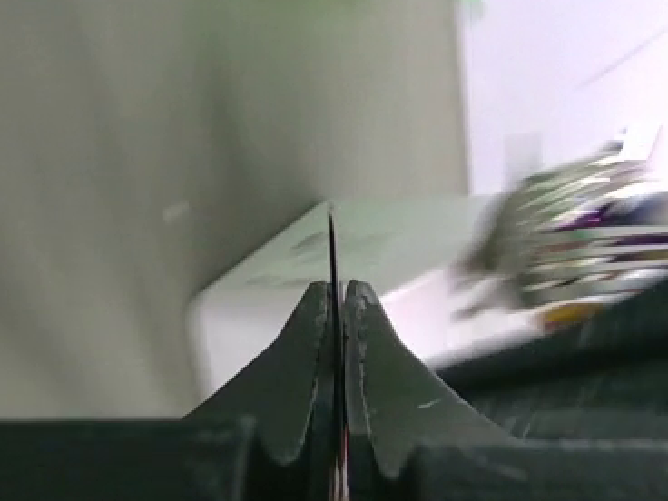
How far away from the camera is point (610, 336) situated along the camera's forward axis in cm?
15.9

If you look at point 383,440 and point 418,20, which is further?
point 418,20

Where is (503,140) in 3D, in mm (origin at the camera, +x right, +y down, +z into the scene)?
(187, -122, 774)

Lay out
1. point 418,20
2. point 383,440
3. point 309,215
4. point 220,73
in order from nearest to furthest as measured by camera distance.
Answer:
1. point 383,440
2. point 220,73
3. point 309,215
4. point 418,20

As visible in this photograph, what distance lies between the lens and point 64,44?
0.20m

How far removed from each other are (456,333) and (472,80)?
0.53 m

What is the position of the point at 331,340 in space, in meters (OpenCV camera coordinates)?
(0.000, 0.014, 0.110)

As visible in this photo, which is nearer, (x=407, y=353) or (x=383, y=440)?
(x=383, y=440)

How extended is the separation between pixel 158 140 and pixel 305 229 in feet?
0.34

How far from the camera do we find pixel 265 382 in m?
0.09

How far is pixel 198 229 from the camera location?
270mm

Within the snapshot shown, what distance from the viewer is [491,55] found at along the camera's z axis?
742mm

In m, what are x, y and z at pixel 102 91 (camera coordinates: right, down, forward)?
(-0.072, -0.049, 0.216)

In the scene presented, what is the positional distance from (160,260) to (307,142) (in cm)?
13.4

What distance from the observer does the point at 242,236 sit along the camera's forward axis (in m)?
0.30

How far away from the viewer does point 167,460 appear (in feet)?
0.11

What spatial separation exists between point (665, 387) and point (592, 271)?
111mm

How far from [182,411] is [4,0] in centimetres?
15.3

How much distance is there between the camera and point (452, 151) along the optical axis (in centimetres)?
67.0

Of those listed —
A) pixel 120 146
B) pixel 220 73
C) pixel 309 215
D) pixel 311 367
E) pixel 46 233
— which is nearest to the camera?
pixel 311 367

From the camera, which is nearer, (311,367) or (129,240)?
(311,367)

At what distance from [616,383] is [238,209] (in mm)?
180

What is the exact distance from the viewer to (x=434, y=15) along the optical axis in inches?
23.45
